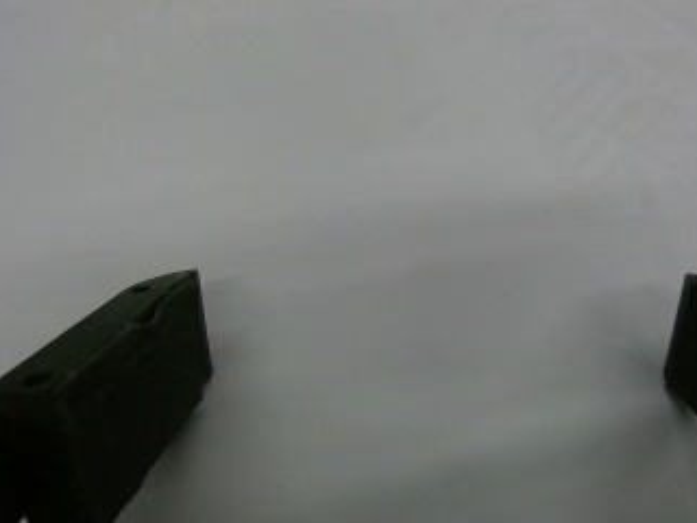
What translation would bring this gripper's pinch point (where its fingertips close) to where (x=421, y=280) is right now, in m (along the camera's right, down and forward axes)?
(-0.001, -0.003, 0.010)

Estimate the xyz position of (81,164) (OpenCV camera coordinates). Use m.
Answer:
(-0.078, -0.028, 0.145)

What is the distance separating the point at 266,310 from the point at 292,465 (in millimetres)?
38

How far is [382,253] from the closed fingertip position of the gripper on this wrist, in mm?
20

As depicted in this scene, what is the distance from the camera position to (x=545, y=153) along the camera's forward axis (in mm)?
135

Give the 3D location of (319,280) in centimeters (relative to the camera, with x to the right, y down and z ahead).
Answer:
(-0.7, 0.5, 12.5)

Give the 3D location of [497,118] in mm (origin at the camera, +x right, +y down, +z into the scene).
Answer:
(46, -44, 141)

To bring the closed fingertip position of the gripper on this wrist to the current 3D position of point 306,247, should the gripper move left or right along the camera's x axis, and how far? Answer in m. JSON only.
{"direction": "left", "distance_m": 0.031}

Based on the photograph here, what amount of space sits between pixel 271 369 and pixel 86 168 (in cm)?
8.3

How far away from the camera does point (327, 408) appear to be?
0.111 metres

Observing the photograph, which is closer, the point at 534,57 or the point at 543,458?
the point at 543,458

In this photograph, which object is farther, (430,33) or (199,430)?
(430,33)

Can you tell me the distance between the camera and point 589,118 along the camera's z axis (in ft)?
0.456

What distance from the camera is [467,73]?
15.0cm

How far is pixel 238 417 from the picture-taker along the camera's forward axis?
0.368 ft

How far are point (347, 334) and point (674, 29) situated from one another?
0.498 feet

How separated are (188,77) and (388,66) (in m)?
0.065

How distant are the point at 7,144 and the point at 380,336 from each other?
12.6 cm

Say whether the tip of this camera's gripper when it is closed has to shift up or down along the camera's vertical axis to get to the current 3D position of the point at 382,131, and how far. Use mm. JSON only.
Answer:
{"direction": "up", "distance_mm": 47}

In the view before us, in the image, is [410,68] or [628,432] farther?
[410,68]

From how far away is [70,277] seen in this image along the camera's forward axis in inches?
5.13

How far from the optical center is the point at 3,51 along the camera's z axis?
167mm

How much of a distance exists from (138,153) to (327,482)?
4.21 inches

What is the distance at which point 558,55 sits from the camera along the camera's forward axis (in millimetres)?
150

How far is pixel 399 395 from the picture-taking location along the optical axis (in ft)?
0.364
